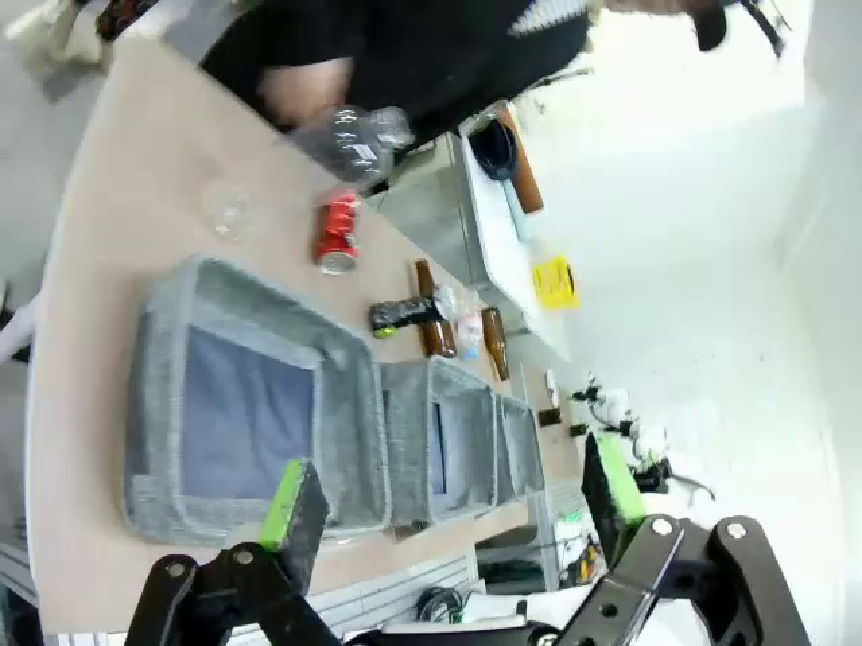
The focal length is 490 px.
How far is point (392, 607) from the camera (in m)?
0.802
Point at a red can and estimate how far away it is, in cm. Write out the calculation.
Position in the image: (337, 241)
Endpoints: (320, 232), (355, 233)
Size in the image = √((355 − 320)² + (233 − 232)²) = 35 px
Real size ≈ 4.9 cm
Depth = focal length × real size ÷ size in the image = 490 × 4.9 ÷ 35 = 68.6 cm
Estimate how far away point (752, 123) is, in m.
2.214
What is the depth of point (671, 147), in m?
2.486
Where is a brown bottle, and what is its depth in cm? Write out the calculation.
Position in the image: (492, 322)
Endpoints: (489, 307), (501, 380)
Size in the image = √((501 − 489)² + (380 − 307)²) = 74 px
Real size ≈ 19.2 cm
Depth = focal length × real size ÷ size in the image = 490 × 19.2 ÷ 74 = 127.1 cm
